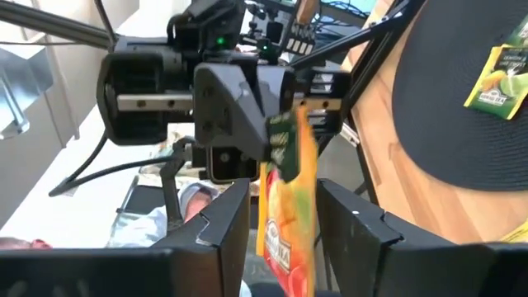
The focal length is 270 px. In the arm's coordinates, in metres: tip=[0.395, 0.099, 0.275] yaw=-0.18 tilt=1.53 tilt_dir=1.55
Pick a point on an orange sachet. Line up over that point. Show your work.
Orange sachet: at (288, 205)
Spot straight below the gripper: (289, 193)
Gap right in the picture ≈ -0.005 m
Gap up in the picture ≈ -0.002 m
Picture right, in the arm's axes = (cos(yaw), sin(yaw)) = (cos(-0.18), sin(-0.18)) = (0.984, -0.179)
Picture up, in the arm's axes = (-sin(yaw), cos(yaw)) = (0.179, 0.984)
Move = gap right × picture right + gap up × picture up = -0.005 × (0.984, -0.179) + (-0.002) × (0.179, 0.984) = (-0.005, -0.001) m
Target = tip + move = (0.395, 0.099) + (-0.005, -0.001) = (0.390, 0.098) m
Length of the move = √((-0.005)² + (-0.001)²) = 0.005 m
Already lined up (within 0.02 m)? 0.005 < 0.02, so yes
